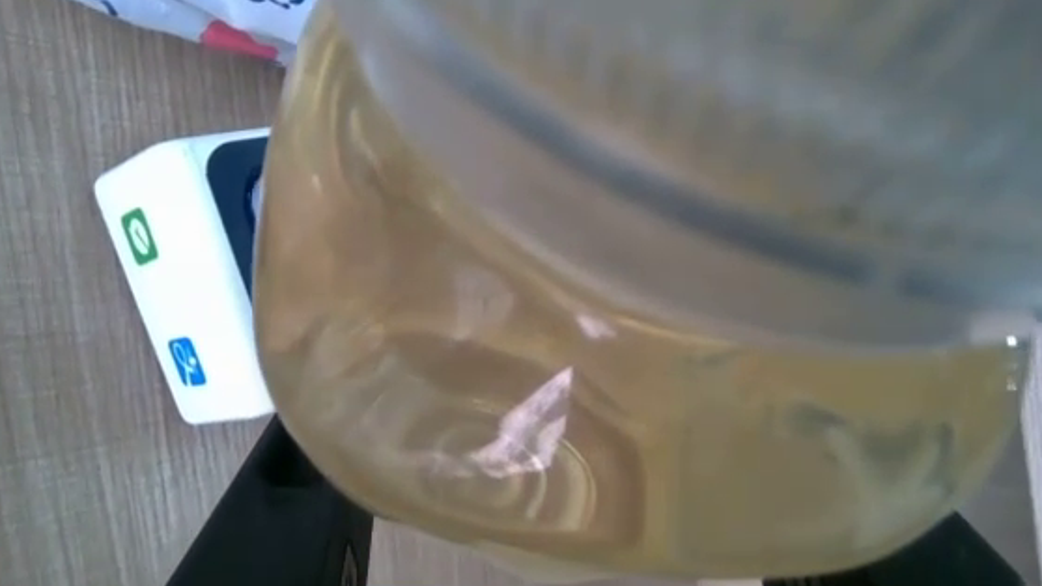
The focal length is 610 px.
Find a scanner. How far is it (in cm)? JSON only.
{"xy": [174, 293], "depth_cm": 20.1}
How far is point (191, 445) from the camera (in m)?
0.230
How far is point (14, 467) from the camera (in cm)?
19.1
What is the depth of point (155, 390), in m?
0.223
